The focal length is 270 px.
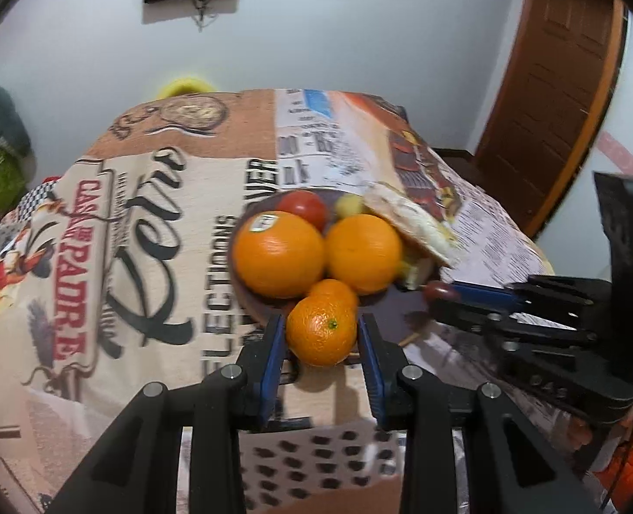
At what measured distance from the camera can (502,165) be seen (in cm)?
163.5

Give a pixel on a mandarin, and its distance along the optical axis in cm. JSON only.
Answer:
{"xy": [321, 332], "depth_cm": 15.0}

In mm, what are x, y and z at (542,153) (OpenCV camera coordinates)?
(1585, -727, 1263)

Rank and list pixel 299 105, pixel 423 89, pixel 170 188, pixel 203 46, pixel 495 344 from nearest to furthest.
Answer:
pixel 495 344
pixel 170 188
pixel 299 105
pixel 203 46
pixel 423 89

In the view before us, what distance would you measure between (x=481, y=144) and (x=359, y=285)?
2255 millimetres

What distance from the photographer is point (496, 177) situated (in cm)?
171.9

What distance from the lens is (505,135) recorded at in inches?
59.64

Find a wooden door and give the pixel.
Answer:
[549,104]

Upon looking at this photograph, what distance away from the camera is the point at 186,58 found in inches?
32.02

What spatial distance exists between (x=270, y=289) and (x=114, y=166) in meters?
0.317

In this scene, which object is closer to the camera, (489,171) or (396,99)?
(396,99)

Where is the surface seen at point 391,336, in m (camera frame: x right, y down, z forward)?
(0.055, 0.059, 0.188)

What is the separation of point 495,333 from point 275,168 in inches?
12.61

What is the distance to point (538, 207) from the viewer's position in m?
1.422

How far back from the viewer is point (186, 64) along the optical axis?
835 millimetres

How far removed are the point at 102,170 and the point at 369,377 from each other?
0.411 meters

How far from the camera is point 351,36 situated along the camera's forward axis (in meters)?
0.983

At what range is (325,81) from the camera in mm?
1152
